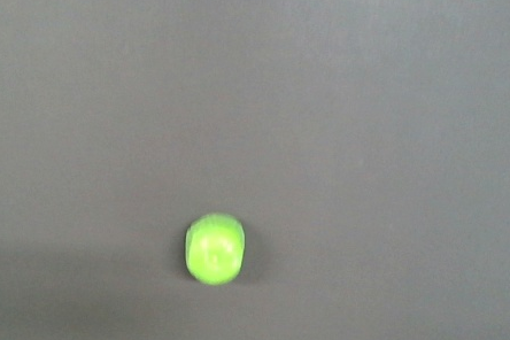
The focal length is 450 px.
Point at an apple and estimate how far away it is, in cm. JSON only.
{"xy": [215, 248], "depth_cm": 48.4}
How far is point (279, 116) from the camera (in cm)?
50.5
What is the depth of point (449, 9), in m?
0.472
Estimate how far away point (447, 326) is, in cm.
55.9
